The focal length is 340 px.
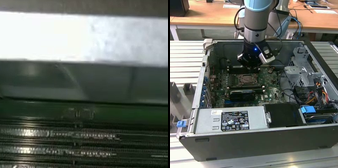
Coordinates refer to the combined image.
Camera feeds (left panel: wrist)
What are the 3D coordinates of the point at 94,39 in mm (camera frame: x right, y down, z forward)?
(1, -6, 45)

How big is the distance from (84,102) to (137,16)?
0.150 metres

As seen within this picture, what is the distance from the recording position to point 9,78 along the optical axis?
167 mm

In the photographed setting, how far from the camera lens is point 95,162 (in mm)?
187

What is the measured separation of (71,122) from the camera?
191mm

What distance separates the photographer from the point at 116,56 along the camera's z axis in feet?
0.148

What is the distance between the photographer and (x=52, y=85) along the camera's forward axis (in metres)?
0.178

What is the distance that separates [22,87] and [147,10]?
0.150 metres

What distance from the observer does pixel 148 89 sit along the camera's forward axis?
144mm

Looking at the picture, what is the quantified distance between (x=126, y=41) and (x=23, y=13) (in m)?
0.014

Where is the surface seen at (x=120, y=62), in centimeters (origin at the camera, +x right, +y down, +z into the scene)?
(0.5, -0.3, 4.5)

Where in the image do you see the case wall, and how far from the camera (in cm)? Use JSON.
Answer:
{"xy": [122, 42], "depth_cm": 4.5}

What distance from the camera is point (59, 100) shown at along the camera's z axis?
19.6 cm

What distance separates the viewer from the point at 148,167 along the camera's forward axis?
0.183 metres
